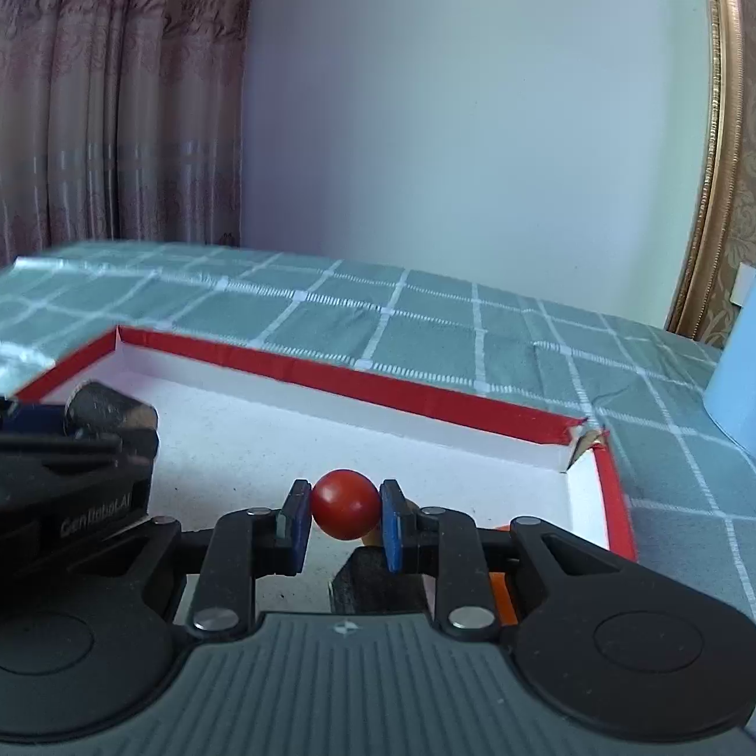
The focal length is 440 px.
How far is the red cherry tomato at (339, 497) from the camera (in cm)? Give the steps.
Physical span ≈ 2.2 cm
Endpoints: (323, 475), (366, 533)
Apparent span = sqrt((366 - 323)^2 + (533 - 475)^2) = 72 px
Depth = focal length * physical span / apparent span = 440 * 2.2 / 72 = 13.4 cm
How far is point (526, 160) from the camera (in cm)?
83.0
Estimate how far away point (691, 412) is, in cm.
31.5
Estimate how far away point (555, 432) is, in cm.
22.7
